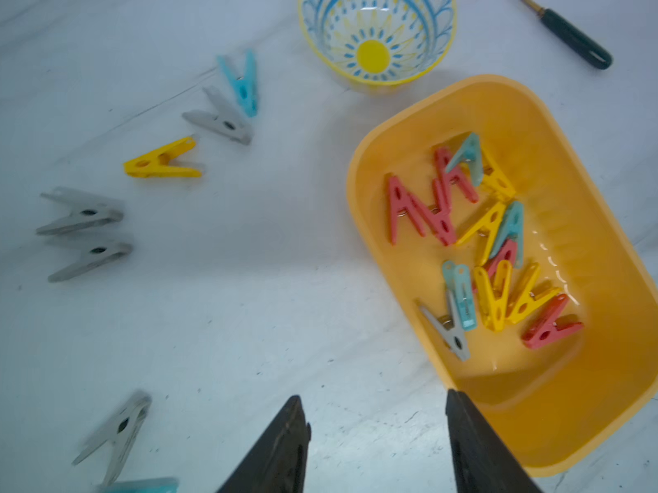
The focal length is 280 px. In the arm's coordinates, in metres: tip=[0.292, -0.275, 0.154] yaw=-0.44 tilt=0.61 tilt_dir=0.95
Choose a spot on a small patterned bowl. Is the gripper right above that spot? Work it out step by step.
Small patterned bowl: at (376, 42)
Going straight down, the gripper lands at: (347, 333)
Error right in the picture ≈ 0.025 m
Error up in the picture ≈ 0.247 m
Picture right, in the arm's axes = (cos(yaw), sin(yaw)) = (cos(-0.44), sin(-0.44)) = (0.905, -0.426)
Picture up, in the arm's axes = (-sin(yaw), cos(yaw)) = (0.426, 0.905)
Move = error right × picture right + error up × picture up = 0.025 × (0.905, -0.426) + 0.247 × (0.426, 0.905) = (0.128, 0.213) m
New position = tip + move = (0.292, -0.275) + (0.128, 0.213) = (0.420, -0.062) m
Length of the move = √(0.128² + 0.213²) = 0.249 m
Lined up (within 0.02 m)? 0.249 ≥ 0.02, so no
